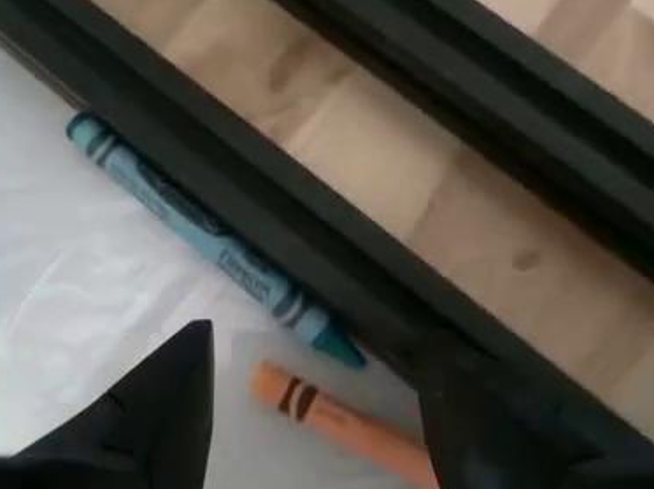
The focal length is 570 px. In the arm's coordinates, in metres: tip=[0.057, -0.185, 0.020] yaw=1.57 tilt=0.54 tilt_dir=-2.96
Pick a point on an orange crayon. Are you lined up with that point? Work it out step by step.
Orange crayon: pixel (339, 423)
Where the gripper would land: (322, 354)
Gap right in the image ≈ 0.004 m
Gap up in the image ≈ -0.015 m
Image right, in the arm's axes = (cos(yaw), sin(yaw)) = (cos(1.57), sin(1.57)) = (0.001, 1.000)
Image up, in the arm's axes = (-sin(yaw), cos(yaw)) = (-1.000, 0.001)
Move = gap right · image right + gap up · image up = 0.004 · (0.001, 1.000) + (-0.015) · (-1.000, 0.001) = (0.015, 0.004) m
New position = tip + move = (0.057, -0.185) + (0.015, 0.004) = (0.072, -0.181) m
Length of the move = √(0.015² + 0.004²) = 0.016 m
Lined up (within 0.02 m)? 0.016 < 0.02, so yes
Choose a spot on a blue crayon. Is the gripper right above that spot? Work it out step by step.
Blue crayon: pixel (209, 244)
Where the gripper would land: (322, 354)
Gap right in the image ≈ -0.027 m
Gap up in the image ≈ 0.027 m
Image right, in the arm's axes = (cos(yaw), sin(yaw)) = (cos(1.57), sin(1.57)) = (0.001, 1.000)
Image up, in the arm's axes = (-sin(yaw), cos(yaw)) = (-1.000, 0.001)
Move = gap right · image right + gap up · image up = -0.027 · (0.001, 1.000) + 0.027 · (-1.000, 0.001) = (-0.027, -0.027) m
New position = tip + move = (0.057, -0.185) + (-0.027, -0.027) = (0.030, -0.212) m
Length of the move = √((-0.027)² + (-0.027)²) = 0.038 m
Lined up (within 0.02 m)? 0.038 ≥ 0.02, so no
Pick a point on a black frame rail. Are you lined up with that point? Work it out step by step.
Black frame rail: pixel (221, 113)
Where the gripper would land: (322, 354)
Gap right in the image ≈ -0.022 m
Gap up in the image ≈ 0.057 m
Image right, in the arm's axes = (cos(yaw), sin(yaw)) = (cos(1.57), sin(1.57)) = (0.001, 1.000)
Image up, in the arm's axes = (-sin(yaw), cos(yaw)) = (-1.000, 0.001)
Move = gap right · image right + gap up · image up = -0.022 · (0.001, 1.000) + 0.057 · (-1.000, 0.001) = (-0.057, -0.022) m
New position = tip + move = (0.057, -0.185) + (-0.057, -0.022) = (0.000, -0.207) m
Length of the move = √((-0.057)² + (-0.022)²) = 0.061 m
Lined up (within 0.02 m)? 0.061 ≥ 0.02, so no
